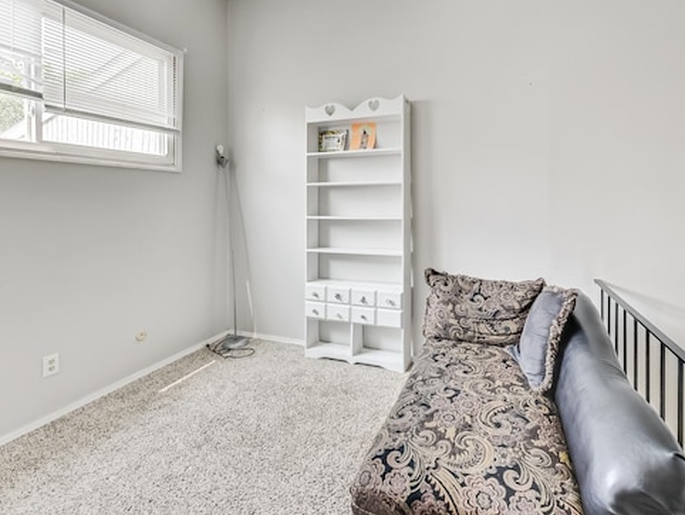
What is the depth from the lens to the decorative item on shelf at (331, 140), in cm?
305.7
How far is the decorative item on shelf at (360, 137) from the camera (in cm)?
296.0
